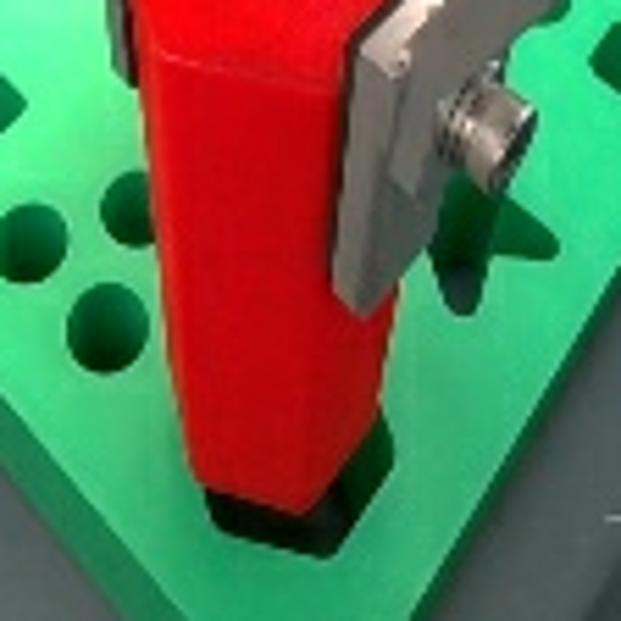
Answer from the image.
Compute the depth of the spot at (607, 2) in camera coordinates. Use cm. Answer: 30.1 cm
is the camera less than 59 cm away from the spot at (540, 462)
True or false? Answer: true
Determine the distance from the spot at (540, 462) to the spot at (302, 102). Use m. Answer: 0.184 m
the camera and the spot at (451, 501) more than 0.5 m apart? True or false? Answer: false
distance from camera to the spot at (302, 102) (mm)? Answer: 119 mm
